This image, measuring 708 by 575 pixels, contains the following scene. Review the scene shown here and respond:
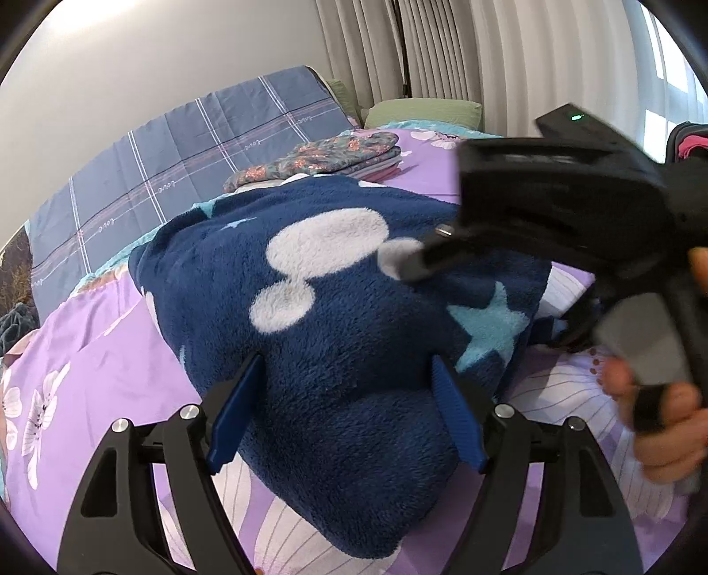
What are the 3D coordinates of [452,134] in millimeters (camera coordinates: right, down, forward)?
(305, -462, 686)

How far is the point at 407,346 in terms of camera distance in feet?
0.353

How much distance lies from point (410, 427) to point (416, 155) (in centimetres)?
58.6

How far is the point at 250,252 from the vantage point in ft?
0.457

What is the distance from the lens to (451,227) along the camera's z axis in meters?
0.099

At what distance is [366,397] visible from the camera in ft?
0.314

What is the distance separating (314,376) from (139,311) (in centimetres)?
31.6

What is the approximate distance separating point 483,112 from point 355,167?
3.019ft

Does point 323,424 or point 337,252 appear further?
point 337,252

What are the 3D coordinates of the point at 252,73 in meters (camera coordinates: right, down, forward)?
(-0.468, -1.018, 0.928)

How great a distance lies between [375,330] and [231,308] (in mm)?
68

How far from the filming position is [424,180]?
0.364 m

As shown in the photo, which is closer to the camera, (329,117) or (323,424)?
(323,424)

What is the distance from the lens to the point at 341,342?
102mm

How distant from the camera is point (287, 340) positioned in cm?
10.8

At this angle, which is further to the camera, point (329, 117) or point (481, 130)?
point (329, 117)

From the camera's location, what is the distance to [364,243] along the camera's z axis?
142mm
